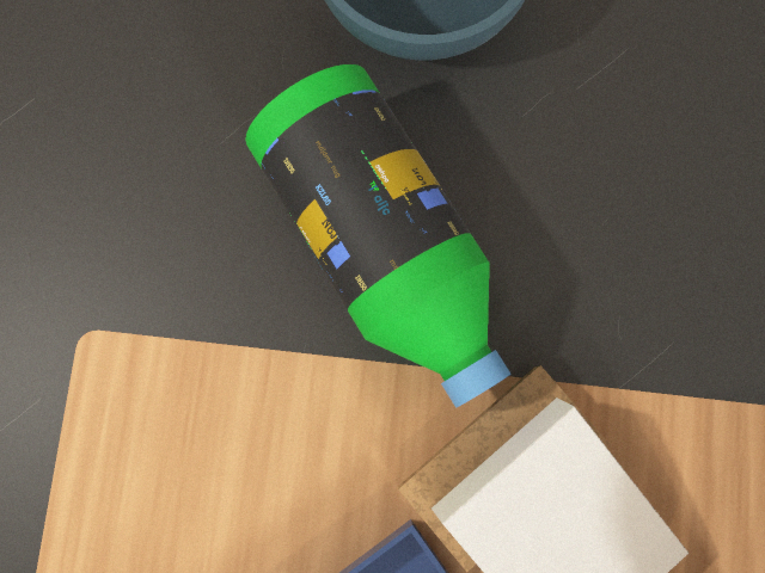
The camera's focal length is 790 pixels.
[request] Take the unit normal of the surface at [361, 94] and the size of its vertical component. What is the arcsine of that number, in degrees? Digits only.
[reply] 50
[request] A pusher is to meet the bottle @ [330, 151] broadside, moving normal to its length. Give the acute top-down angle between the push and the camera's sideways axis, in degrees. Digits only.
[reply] 30
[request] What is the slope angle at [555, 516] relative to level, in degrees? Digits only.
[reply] 17
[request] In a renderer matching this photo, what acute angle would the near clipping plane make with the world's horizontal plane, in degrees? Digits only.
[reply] 9
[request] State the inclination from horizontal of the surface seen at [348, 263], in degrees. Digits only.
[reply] 44
